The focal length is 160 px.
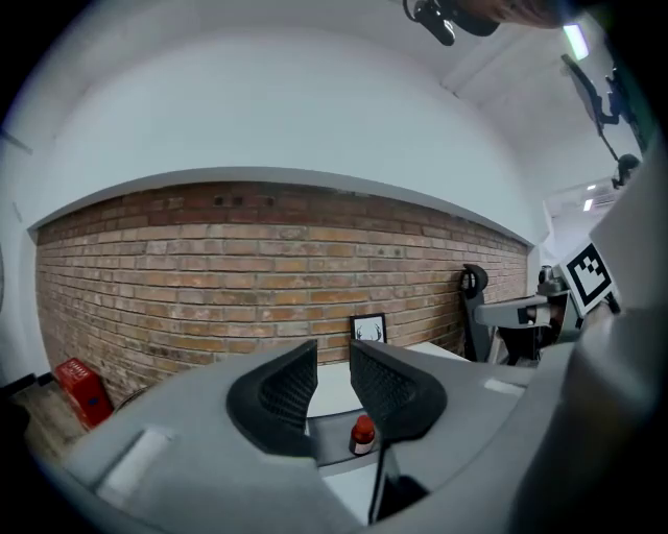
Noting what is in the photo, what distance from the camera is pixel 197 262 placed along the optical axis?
45.3 cm

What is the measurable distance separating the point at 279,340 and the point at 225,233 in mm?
430

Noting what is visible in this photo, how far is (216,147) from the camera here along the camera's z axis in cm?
35.5

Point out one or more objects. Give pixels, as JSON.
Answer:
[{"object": "bottle", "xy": [362, 433]}]

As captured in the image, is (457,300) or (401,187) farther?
(457,300)

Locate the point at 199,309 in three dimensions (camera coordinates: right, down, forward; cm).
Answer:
(-48.1, 16.0, 44.5)

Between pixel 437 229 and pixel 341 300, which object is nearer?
pixel 341 300

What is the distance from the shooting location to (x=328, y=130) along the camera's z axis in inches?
17.85

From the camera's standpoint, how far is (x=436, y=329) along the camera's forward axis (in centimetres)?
72.8

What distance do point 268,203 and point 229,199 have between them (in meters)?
0.153

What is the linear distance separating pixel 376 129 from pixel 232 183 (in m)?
0.604

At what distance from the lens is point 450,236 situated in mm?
784

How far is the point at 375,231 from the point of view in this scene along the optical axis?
2.116 ft

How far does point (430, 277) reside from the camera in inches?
28.45

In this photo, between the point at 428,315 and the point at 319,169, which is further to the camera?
the point at 428,315

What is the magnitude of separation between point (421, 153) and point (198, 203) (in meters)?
0.944

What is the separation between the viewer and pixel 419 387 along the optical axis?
44 mm

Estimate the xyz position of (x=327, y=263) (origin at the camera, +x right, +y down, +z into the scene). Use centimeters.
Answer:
(-3.1, -0.4, 58.2)
